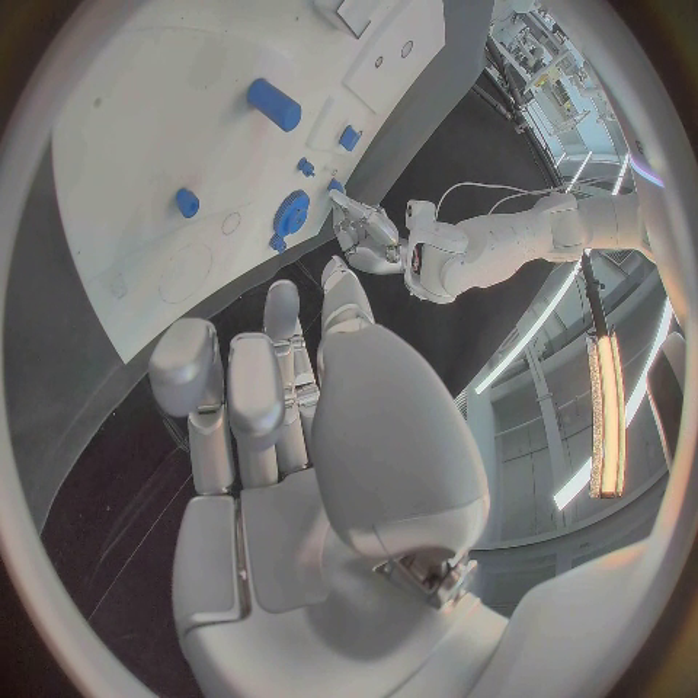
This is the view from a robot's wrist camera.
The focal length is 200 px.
the point at 466,356 depth from viewpoint: 112.6 centimeters
the point at 250,278 depth value: 29.2 centimeters
farther from camera (the point at 189,202 vs the point at 505,311): The point at 505,311
the point at 309,156 vs the point at 325,205 nearer: The point at 309,156
Distance (the point at 309,156, the point at 505,311): 131.9 centimeters
